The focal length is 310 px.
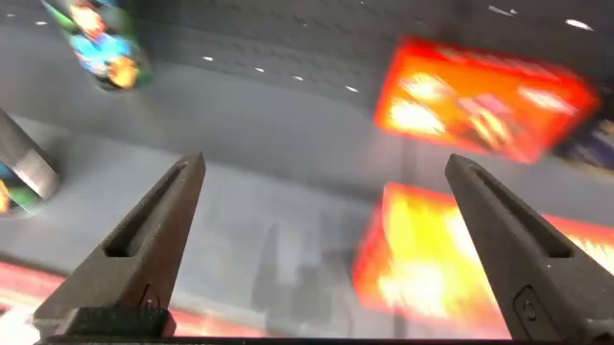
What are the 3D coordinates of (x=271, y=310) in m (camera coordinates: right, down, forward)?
(-0.029, 0.116, 0.261)

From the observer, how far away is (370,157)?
14.91 inches

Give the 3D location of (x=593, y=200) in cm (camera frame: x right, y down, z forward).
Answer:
(33.6, 3.4, 36.4)

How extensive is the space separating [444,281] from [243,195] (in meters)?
0.205

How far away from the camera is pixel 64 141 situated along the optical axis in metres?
0.358

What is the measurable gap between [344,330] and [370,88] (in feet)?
0.952

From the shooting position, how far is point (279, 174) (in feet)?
1.155

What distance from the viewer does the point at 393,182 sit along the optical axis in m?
0.358

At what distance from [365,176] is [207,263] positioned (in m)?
0.191

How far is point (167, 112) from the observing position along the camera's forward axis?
39.9 centimetres

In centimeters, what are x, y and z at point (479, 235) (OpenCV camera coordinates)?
(5.6, 2.0, 10.0)

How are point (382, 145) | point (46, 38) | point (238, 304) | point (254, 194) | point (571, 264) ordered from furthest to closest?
point (46, 38)
point (382, 145)
point (254, 194)
point (238, 304)
point (571, 264)

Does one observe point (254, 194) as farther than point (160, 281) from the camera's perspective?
Yes

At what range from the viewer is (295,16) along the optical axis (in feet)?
1.190

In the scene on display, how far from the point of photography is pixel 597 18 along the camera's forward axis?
0.993 feet

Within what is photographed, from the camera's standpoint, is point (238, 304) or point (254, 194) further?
point (254, 194)

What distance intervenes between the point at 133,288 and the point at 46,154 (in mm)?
340

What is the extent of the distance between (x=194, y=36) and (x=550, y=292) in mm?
452

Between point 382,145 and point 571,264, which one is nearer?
point 571,264

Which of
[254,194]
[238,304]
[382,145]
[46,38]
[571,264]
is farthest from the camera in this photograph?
[46,38]

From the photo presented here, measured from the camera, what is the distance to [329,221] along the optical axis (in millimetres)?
319

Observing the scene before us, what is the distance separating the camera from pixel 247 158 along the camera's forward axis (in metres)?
0.363

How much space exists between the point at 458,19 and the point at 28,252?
0.470 meters
